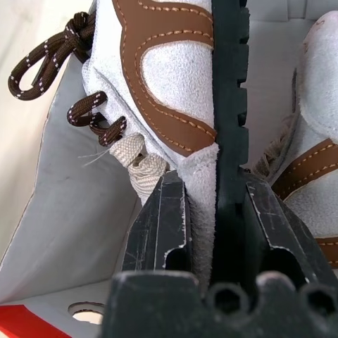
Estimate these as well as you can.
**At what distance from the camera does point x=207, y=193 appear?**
around 8.1 cm

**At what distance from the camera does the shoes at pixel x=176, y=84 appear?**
around 8.9 cm

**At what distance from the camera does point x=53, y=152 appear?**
around 11.9 cm

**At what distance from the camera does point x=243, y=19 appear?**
around 9.2 cm

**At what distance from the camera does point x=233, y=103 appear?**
around 8.8 cm

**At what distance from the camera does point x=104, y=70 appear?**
around 10.4 cm

